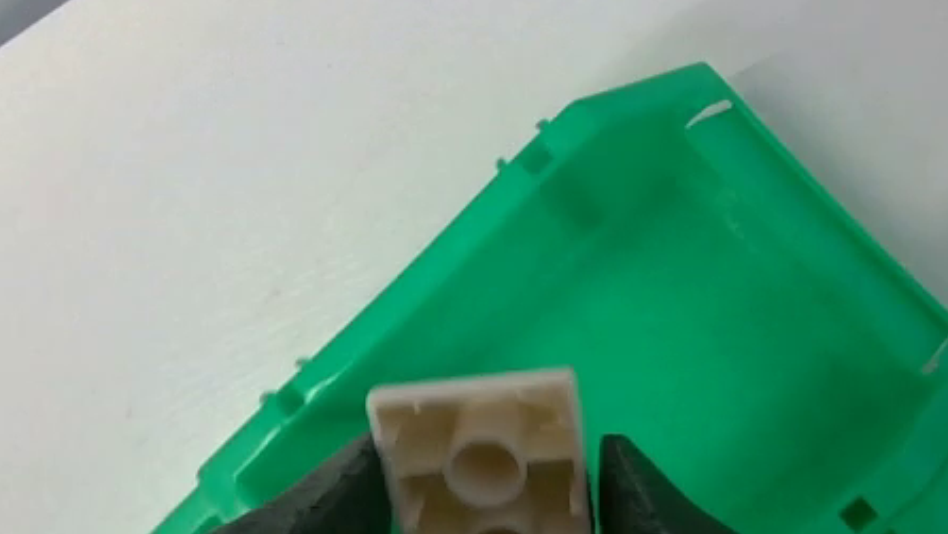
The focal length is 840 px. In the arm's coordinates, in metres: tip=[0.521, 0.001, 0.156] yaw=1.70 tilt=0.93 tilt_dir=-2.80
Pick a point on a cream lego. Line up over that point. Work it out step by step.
Cream lego: pixel (485, 505)
Where the gripper would land: (493, 455)
Offset right in the image ≈ 0.002 m
Offset up in the image ≈ -0.007 m
Image right, in the arm's axes = (cos(yaw), sin(yaw)) = (cos(1.70), sin(1.70)) = (-0.129, 0.992)
Image up, in the arm's axes = (-sin(yaw), cos(yaw)) = (-0.992, -0.129)
Move = offset right × image right + offset up × image up = 0.002 × (-0.129, 0.992) + (-0.007) × (-0.992, -0.129) = (0.007, 0.003) m
Goal = tip + move = (0.521, 0.001) + (0.007, 0.003) = (0.528, 0.004) m
Length of the move = √(0.007² + 0.003²) = 0.008 m
Already lined up (within 0.02 m)? 0.008 < 0.02, so yes
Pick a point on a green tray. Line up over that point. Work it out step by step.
Green tray: pixel (759, 335)
Where the gripper would land: (493, 455)
Offset right in the image ≈ 0.045 m
Offset up in the image ≈ 0.027 m
Image right, in the arm's axes = (cos(yaw), sin(yaw)) = (cos(1.70), sin(1.70)) = (-0.129, 0.992)
Image up, in the arm's axes = (-sin(yaw), cos(yaw)) = (-0.992, -0.129)
Move = offset right × image right + offset up × image up = 0.045 × (-0.129, 0.992) + 0.027 × (-0.992, -0.129) = (-0.033, 0.041) m
Goal = tip + move = (0.521, 0.001) + (-0.033, 0.041) = (0.488, 0.042) m
Length of the move = √((-0.033)² + 0.041²) = 0.053 m
Already lined up (within 0.02 m)? 0.053 ≥ 0.02, so no
